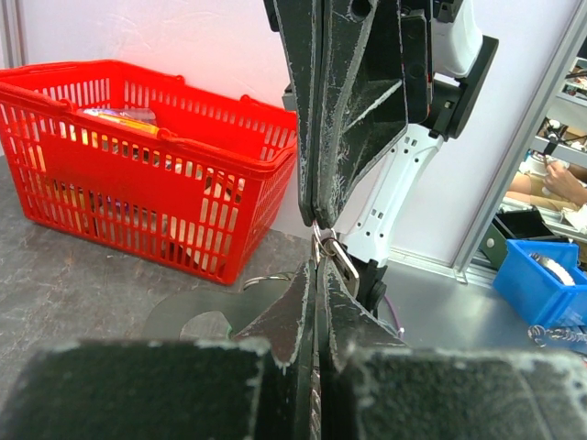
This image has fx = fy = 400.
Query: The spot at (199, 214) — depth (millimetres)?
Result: 595 mm.
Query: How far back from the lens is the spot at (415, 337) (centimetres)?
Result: 65 cm.
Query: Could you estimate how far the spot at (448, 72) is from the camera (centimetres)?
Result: 46 cm.
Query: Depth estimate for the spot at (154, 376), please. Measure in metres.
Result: 0.03 m.
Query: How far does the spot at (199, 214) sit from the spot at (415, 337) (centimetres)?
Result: 40 cm.
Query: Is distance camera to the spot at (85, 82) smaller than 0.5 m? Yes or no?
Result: No.
